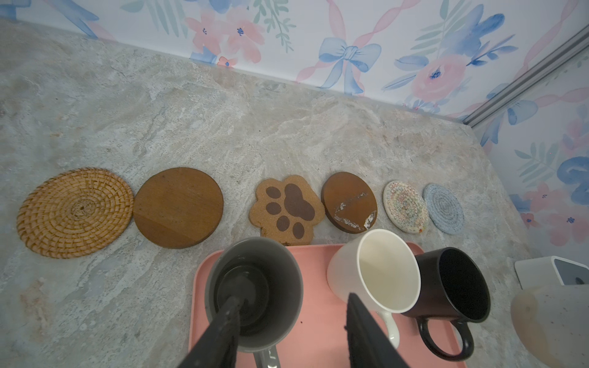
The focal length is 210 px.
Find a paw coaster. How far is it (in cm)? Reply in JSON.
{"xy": [287, 208], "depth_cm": 32.4}
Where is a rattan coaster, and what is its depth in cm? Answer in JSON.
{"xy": [74, 215], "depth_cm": 24.1}
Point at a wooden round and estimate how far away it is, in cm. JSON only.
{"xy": [179, 198], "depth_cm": 27.9}
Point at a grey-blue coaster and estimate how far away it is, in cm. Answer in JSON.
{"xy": [444, 208], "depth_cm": 42.4}
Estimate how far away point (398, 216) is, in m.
0.382
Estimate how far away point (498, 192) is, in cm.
51.3
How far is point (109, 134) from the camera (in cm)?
29.6
